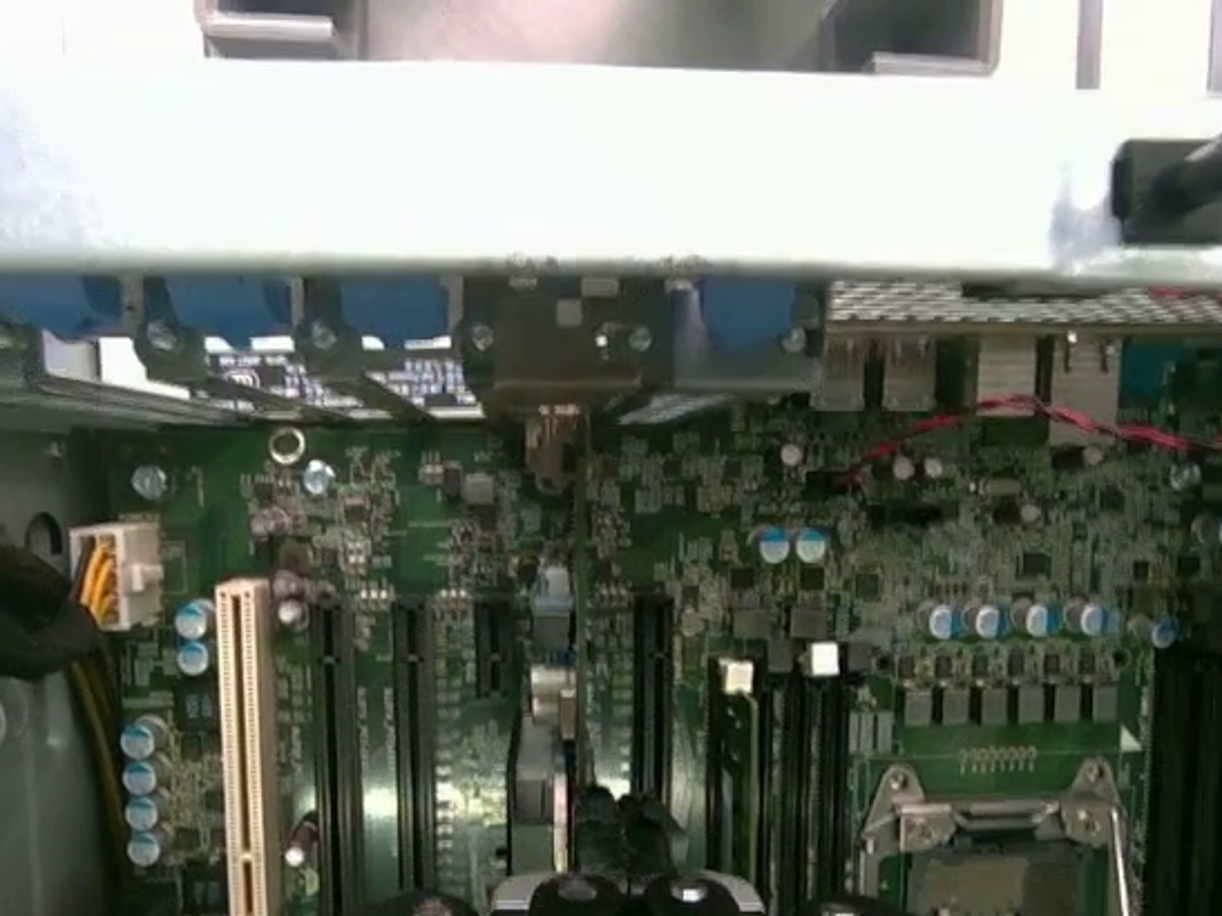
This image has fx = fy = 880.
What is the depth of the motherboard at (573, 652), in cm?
23.3
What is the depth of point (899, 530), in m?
0.23
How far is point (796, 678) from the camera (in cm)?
22.6
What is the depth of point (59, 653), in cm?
17.2
